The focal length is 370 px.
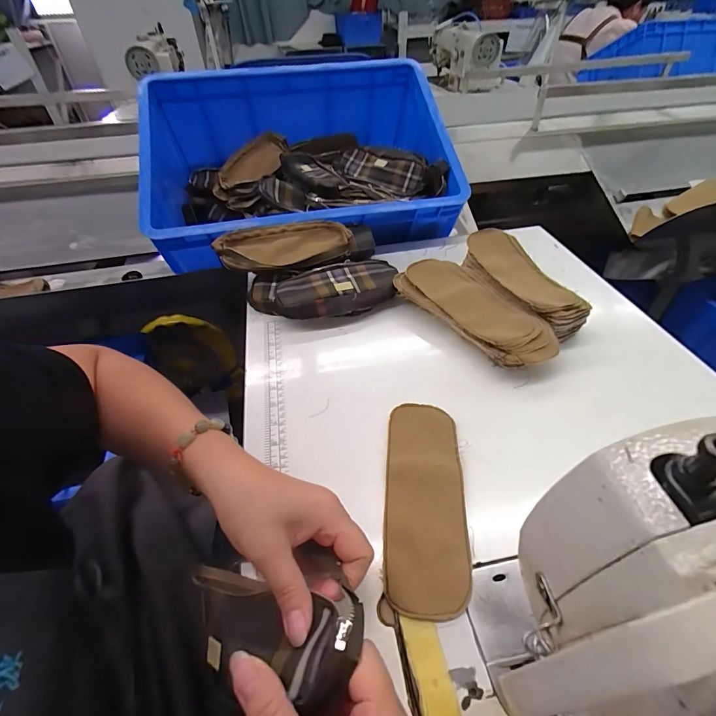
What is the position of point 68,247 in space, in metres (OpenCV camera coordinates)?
(-0.578, -0.221, 0.750)

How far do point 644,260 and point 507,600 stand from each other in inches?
48.79

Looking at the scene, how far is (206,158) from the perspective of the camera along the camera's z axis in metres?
0.800

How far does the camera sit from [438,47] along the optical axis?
1.789 metres

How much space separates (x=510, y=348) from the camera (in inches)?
16.70

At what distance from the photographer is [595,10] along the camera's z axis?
1889mm

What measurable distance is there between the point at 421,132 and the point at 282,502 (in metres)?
0.807

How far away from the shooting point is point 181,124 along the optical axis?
0.727 m

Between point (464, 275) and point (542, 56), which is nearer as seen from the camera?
point (464, 275)

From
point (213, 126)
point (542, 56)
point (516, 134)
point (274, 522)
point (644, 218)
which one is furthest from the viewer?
point (542, 56)

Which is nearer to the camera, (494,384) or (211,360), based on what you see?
(494,384)

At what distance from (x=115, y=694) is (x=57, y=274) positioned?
69.2cm

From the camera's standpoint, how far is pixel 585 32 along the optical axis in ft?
6.251

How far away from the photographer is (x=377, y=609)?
28.1 cm

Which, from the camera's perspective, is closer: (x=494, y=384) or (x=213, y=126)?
(x=494, y=384)

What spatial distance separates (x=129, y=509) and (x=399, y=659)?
14.10 inches

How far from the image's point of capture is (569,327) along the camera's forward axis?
1.488 ft

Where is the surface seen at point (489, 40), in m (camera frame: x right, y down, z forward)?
(0.507, -1.221, 1.443)

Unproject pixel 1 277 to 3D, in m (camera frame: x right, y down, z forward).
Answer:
(-0.667, -0.151, 0.702)

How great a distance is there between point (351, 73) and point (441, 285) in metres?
0.499

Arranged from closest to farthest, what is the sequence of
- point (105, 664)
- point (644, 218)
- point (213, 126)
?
1. point (105, 664)
2. point (213, 126)
3. point (644, 218)

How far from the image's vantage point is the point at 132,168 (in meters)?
0.823

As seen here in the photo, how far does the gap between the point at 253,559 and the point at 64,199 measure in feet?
3.059
